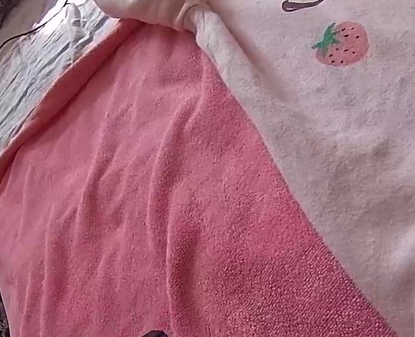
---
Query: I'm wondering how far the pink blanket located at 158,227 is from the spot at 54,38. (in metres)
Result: I'd say 0.462 metres.
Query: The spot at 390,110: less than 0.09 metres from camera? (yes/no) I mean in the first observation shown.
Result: No.
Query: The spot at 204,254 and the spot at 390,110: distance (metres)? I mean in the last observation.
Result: Approximately 0.111 metres.
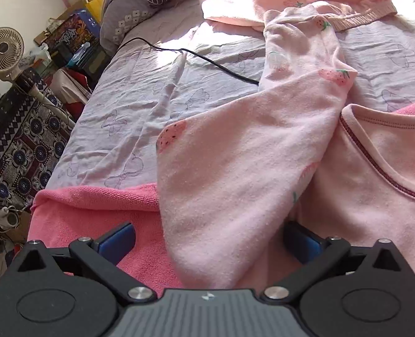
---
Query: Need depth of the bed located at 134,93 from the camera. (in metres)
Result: About 0.336 metres.
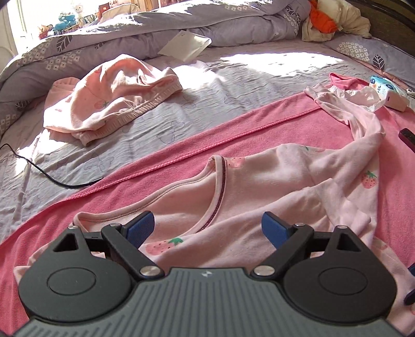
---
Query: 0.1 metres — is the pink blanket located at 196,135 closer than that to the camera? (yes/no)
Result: No.
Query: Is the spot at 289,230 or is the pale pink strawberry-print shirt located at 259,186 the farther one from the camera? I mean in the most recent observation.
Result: I think the pale pink strawberry-print shirt located at 259,186.
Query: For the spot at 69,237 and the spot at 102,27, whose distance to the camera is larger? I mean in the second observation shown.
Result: The spot at 102,27.
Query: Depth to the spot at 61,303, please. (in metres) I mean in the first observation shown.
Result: About 0.278 metres.
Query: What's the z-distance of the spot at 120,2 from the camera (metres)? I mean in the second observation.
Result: It's about 0.540 metres away.
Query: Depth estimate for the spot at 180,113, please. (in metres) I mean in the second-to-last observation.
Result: Depth: 0.257 metres.
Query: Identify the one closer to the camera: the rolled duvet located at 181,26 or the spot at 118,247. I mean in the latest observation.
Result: The spot at 118,247 is closer to the camera.
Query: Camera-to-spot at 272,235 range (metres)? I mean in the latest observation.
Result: Approximately 0.122 metres.
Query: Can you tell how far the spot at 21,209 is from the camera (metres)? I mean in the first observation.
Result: It's 0.391 metres away.
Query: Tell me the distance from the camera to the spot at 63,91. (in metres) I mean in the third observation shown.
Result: I'd say 0.388 metres.
